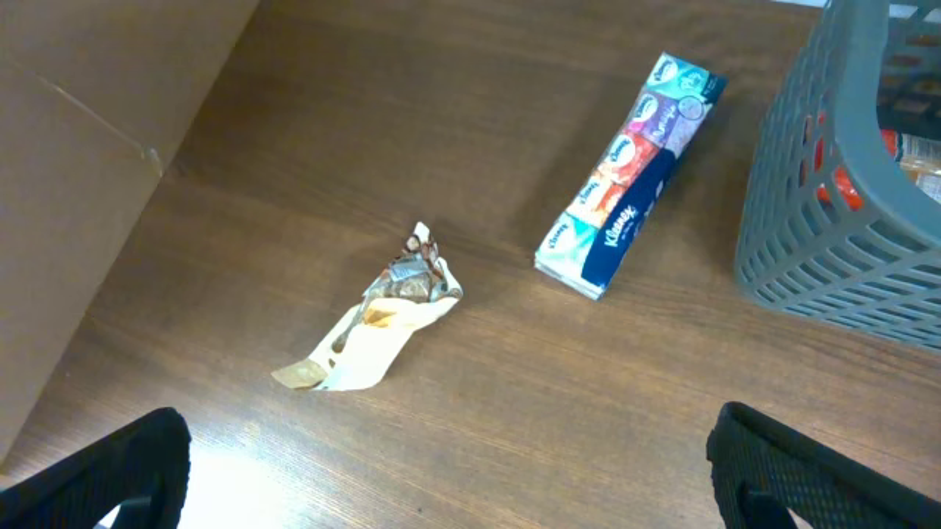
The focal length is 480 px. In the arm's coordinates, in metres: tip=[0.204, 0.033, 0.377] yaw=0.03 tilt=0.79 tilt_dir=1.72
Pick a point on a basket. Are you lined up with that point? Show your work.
Basket: at (838, 262)
Going straight down, the gripper lands at: (518, 428)
Gap right in the image ≈ 0.204 m
Gap up in the image ≈ 0.099 m
Image right, in the arm's axes = (cos(yaw), sin(yaw)) = (cos(0.03), sin(0.03)) = (1.000, 0.030)
Image up, in the arm's axes = (-sin(yaw), cos(yaw)) = (-0.030, 1.000)
Move = gap right × image right + gap up × image up = 0.204 × (1.000, 0.030) + 0.099 × (-0.030, 1.000) = (0.201, 0.105) m
New position = tip + move = (0.204, 0.033) + (0.201, 0.105) = (0.405, 0.138) m
Distance to move = √(0.201² + 0.105²) = 0.227 m
Lined up (within 0.02 m)? 0.227 ≥ 0.02, so no
